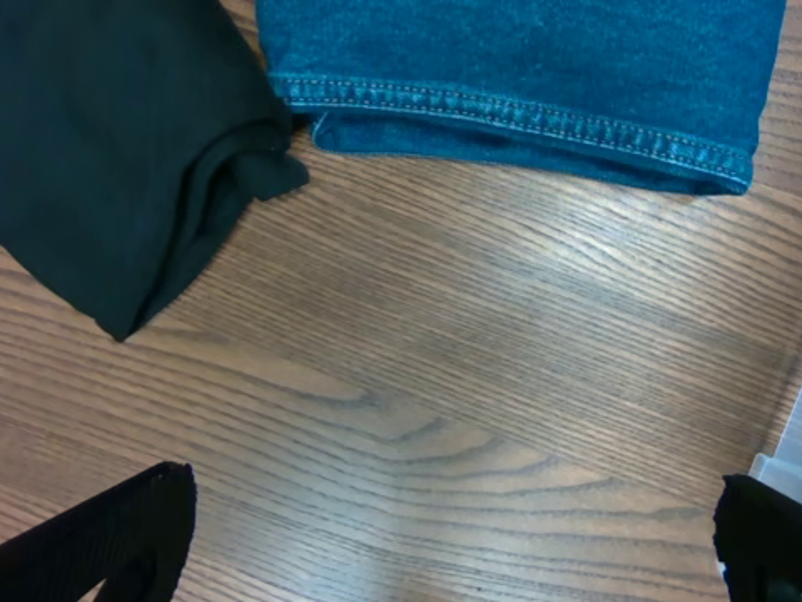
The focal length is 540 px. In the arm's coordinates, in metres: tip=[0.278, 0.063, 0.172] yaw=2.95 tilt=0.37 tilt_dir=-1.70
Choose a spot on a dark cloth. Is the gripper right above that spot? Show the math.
Dark cloth: pixel (76, 151)
Spot straight below the gripper: (460, 340)
Offset right in the image: about -0.158 m
Offset up in the image: about 0.083 m
Image right, in the arm's axes = (cos(yaw), sin(yaw)) = (cos(2.95), sin(2.95)) = (-0.982, 0.190)
Image up, in the arm's axes = (-sin(yaw), cos(yaw)) = (-0.190, -0.982)
Move = offset right * image right + offset up * image up = -0.158 * (-0.982, 0.190) + 0.083 * (-0.190, -0.982) = (0.139, -0.112) m
New position = tip + move = (0.278, 0.063) + (0.139, -0.112) = (0.417, -0.049) m
Distance to move = sqrt(0.139^2 + (-0.112)^2) = 0.179 m
Lined up (within 0.02 m)? 0.179 >= 0.02, so no
